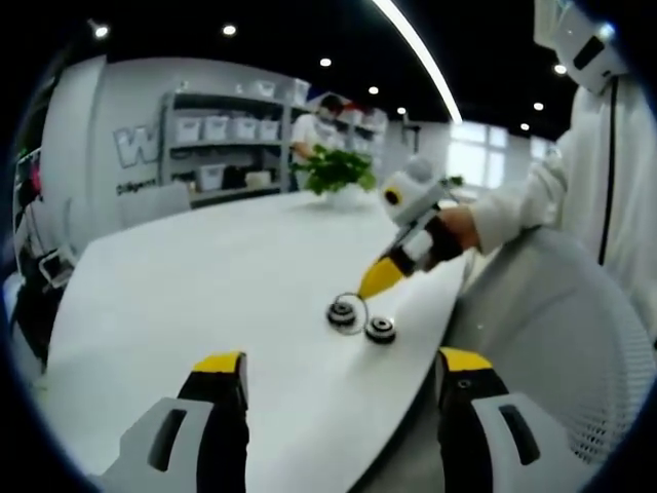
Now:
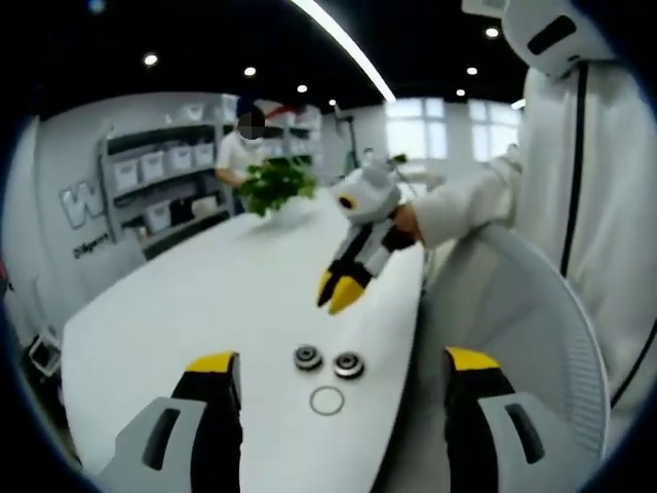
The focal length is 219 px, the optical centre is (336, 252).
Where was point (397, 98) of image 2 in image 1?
[464, 120]
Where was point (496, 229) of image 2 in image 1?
[543, 231]
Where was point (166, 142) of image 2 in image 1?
[233, 110]
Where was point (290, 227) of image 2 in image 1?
[341, 211]
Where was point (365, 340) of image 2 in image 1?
[402, 313]
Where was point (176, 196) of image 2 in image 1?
[232, 163]
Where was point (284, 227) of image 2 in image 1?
[337, 210]
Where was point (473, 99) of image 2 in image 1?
[536, 136]
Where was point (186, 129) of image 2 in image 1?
[255, 103]
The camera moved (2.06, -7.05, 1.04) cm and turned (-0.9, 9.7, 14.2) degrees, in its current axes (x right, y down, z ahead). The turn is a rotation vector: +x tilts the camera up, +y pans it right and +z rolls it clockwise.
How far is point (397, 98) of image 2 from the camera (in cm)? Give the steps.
Same point in image 1: (464, 120)
Lens distortion: too large to triangulate
Estimated depth ≈ 405.6 cm
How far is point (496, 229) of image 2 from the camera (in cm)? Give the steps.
Same point in image 1: (543, 231)
Lens distortion: too large to triangulate
Estimated depth ≈ 24.1 cm
